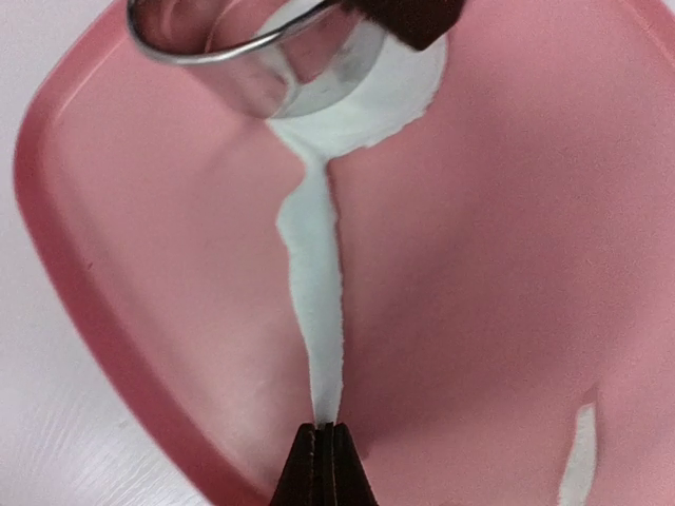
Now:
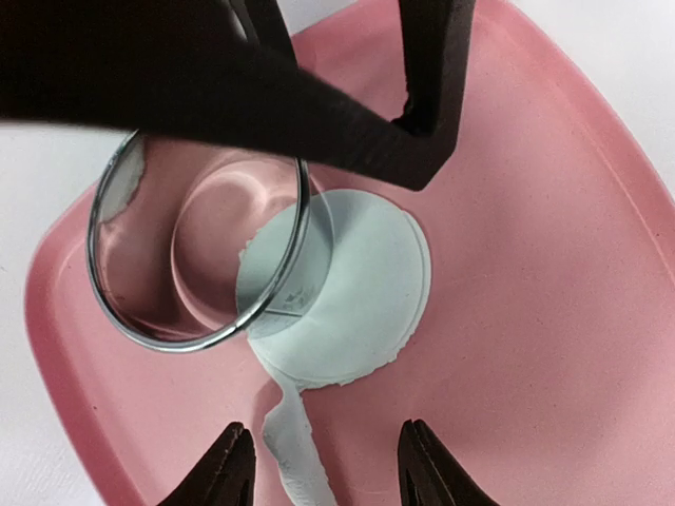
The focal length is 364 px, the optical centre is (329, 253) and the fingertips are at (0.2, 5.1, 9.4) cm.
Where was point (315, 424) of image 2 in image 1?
[335, 196]
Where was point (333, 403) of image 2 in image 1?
[357, 169]
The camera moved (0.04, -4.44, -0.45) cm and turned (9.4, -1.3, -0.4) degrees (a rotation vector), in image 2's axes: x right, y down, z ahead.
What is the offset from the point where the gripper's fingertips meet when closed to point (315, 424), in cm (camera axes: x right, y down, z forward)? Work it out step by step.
Same point in image 1: (335, 196)
Lens distortion: too large to triangulate
Depth ≈ 9.9 cm
Right of the camera ≈ -0.4 cm
Down from the camera ≈ 5.0 cm
Offset = (right, down, depth) − fingertips = (-0.4, 5.0, 9.9) − (0.2, 5.1, 9.4) = (-0.6, -0.1, 0.5) cm
Is that point where the fingertips would close? maybe
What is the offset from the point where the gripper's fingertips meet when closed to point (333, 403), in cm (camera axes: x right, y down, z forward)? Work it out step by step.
Same point in image 1: (357, 169)
Lens distortion: small
With the camera's turn undone = (357, 169) rotated by (-9.4, 1.3, 0.4) degrees = (365, 230)
Disparity in y = 230 − 403 = -173 px
Pixels from centre = 230 − 253 = -23 px
Depth = (focal length × move down − pixels from centre × move ahead) ÷ disparity = (364 × (-4.44) − (-23) × (-0.45)) ÷ (-173) = (-1616.16 − 10.35) ÷ (-173) = -1626.51 ÷ (-173) = 9.4 cm
Right of the camera ≈ 0.1 cm
Down from the camera ≈ 4.1 cm
Offset = (right, down, depth) − fingertips = (0.1, 4.1, 9.4) − (0.2, 5.1, 9.4) = (-0.1, -1.0, 0.0) cm
Is that point where the fingertips would close? yes
